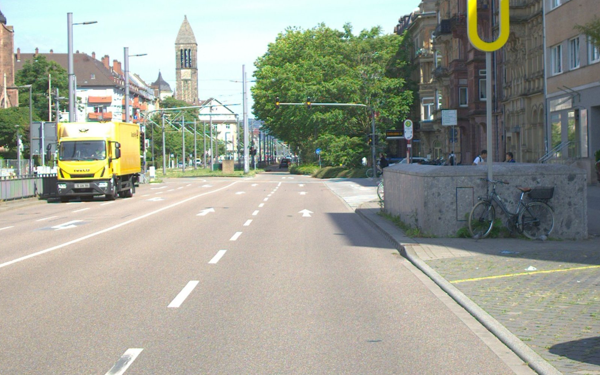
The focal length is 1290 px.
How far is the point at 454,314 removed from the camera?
12.6 meters

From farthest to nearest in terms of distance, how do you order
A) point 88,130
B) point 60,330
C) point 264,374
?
point 88,130 > point 60,330 > point 264,374

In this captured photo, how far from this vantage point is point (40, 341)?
35.0 ft

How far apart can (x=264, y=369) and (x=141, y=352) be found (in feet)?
4.28

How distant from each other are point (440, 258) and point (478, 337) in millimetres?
8402

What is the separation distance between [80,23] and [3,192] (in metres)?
19.2

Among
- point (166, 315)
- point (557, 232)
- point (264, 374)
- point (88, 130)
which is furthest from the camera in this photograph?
point (88, 130)

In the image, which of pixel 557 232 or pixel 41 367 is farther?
pixel 557 232

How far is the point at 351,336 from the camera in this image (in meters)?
11.1

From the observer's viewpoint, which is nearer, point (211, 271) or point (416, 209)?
point (211, 271)

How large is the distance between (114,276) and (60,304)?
3.08 meters

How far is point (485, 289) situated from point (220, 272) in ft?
13.1

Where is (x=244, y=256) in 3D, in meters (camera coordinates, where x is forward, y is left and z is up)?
(20.39, 0.87, -1.08)

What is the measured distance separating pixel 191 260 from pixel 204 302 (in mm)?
5720

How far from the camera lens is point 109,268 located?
17890mm

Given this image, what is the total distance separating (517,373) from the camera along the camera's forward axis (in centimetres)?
932

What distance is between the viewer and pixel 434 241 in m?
22.0

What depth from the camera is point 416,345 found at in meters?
10.6

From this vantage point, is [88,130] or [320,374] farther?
[88,130]

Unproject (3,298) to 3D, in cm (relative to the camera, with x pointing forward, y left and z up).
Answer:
(1404, 322, -120)

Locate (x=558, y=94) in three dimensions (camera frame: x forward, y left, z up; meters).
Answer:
(69.12, -13.88, 4.95)

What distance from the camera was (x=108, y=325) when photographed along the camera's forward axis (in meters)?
11.7

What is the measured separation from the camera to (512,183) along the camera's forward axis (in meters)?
23.9
